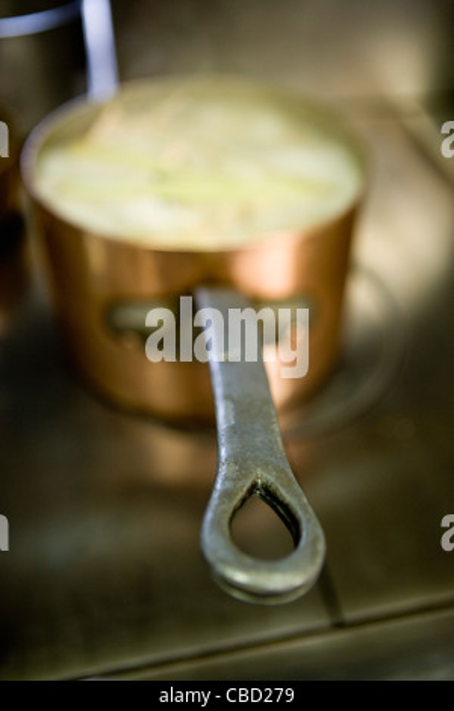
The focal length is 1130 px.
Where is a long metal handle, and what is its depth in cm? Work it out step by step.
Location: (253, 472)
Edge pixels: (220, 291), (274, 602)
Size in the image = sqrt((274 - 220)^2 + (602 - 291)^2) = 316 px
True size: about 10.8 cm
Depth = focal length * true size / size in the image = 1130 * 10.8 / 316 = 38.6 cm
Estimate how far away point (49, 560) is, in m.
0.50
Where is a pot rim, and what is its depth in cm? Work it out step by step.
Location: (202, 79)
Edge pixels: (20, 155), (368, 164)
Size in the image = sqrt((368 - 20)^2 + (164 - 155)^2) = 348 px
True size: about 17.2 cm
Depth = focal length * true size / size in the image = 1130 * 17.2 / 348 = 55.9 cm
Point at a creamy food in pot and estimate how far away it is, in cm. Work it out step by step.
Location: (199, 168)
Edge pixels: (35, 174), (359, 165)
Size in the image = sqrt((359 - 35)^2 + (174 - 165)^2) = 324 px
True size: about 16.0 cm
Depth = focal length * true size / size in the image = 1130 * 16.0 / 324 = 55.8 cm
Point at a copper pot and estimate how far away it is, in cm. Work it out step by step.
Location: (186, 388)
Edge pixels: (77, 102), (318, 569)
Size in the image = sqrt((318 - 77)^2 + (569 - 102)^2) = 526 px
True size: about 22.8 cm
Depth = focal length * true size / size in the image = 1130 * 22.8 / 526 = 49.0 cm
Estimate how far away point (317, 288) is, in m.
0.51
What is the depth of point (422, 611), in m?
0.48
